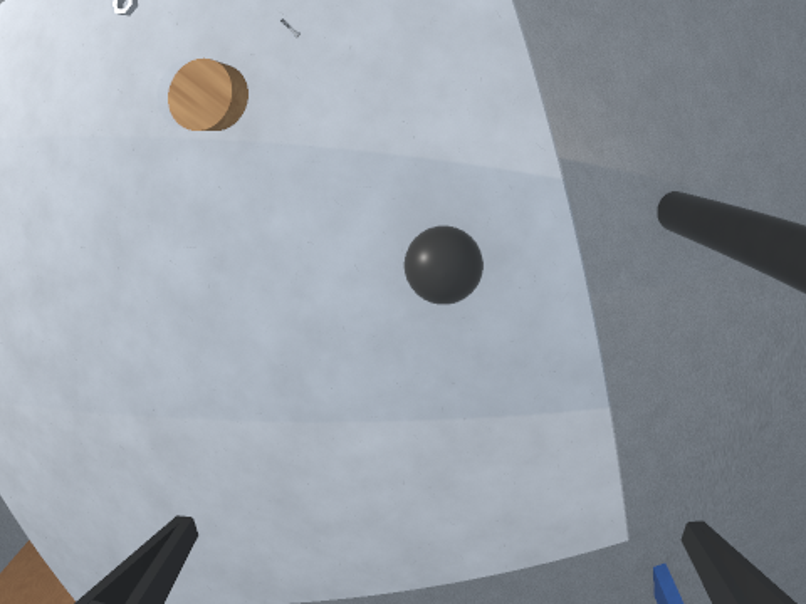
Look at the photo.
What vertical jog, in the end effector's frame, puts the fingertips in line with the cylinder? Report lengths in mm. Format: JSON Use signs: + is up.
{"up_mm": 119}
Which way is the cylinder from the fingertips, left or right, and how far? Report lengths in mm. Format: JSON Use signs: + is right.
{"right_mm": -171}
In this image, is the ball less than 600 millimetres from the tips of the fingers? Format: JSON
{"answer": true}
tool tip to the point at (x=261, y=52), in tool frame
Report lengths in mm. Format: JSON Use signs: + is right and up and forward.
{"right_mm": -140, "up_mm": 154, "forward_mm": 318}
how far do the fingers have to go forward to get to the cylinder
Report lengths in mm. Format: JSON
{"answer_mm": 286}
